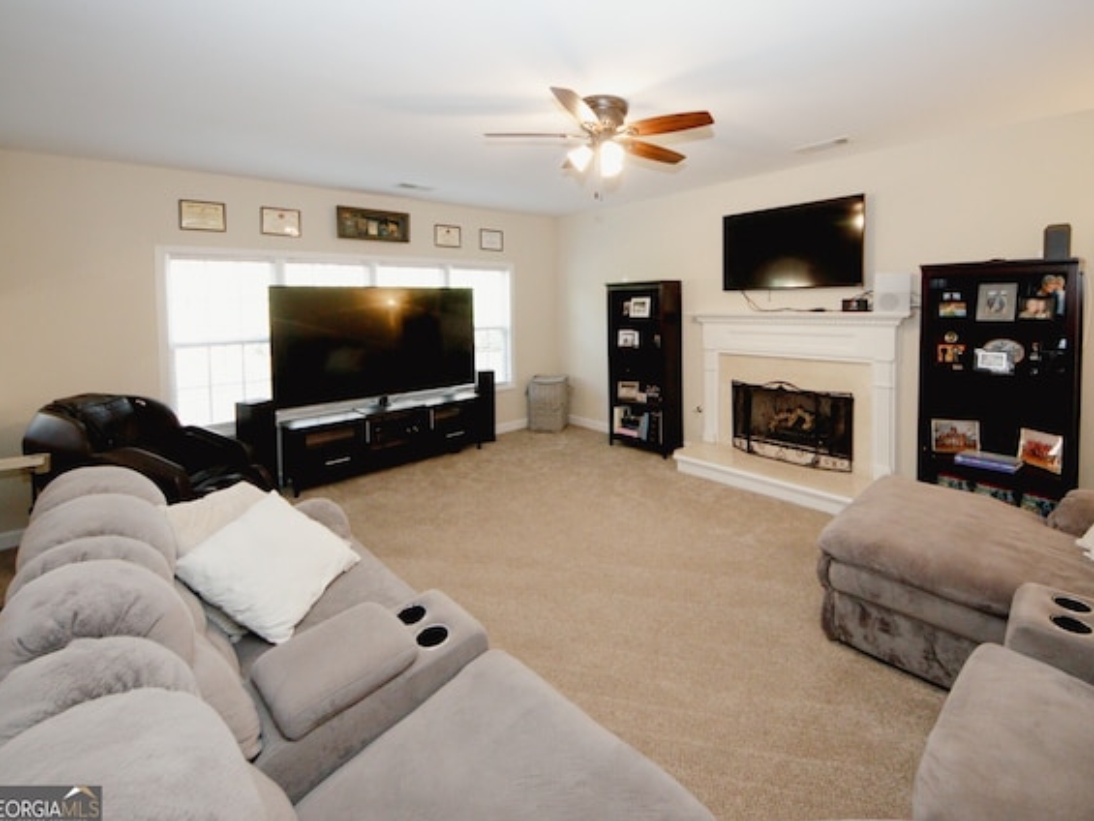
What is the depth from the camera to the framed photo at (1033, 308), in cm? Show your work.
Edge pixels: (1019, 308), (1054, 309)
Physical span parallel to the image plane ≈ 20.3 cm
Span in pixels = √((1054 - 1019)² + (309 - 308)²) = 35 px
Focal length ≈ 580 px
Distance = focal length · physical span / span in pixels = 580 · 20.3 / 35 = 336.4 cm
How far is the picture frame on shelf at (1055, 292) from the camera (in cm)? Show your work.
Edge pixels: (1056, 274), (1056, 315)
Physical span parallel to the image plane ≈ 23.6 cm
Span in pixels = 315 - 274 = 41 px
Distance = focal length · physical span / span in pixels = 580 · 23.6 / 41 = 333.9 cm
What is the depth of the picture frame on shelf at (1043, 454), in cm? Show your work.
Edge pixels: (1017, 446), (1062, 456)
Physical span parallel to the image plane ≈ 27.6 cm
Span in pixels = √((1062 - 1017)² + (456 - 446)²) = 46 px
Distance = focal length · physical span / span in pixels = 580 · 27.6 / 46 = 348.0 cm
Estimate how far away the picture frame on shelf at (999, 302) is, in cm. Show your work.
Edge pixels: (976, 302), (1017, 302)
Physical span parallel to the image plane ≈ 24.9 cm
Span in pixels = 1017 - 976 = 41 px
Distance = focal length · physical span / span in pixels = 580 · 24.9 / 41 = 352.2 cm
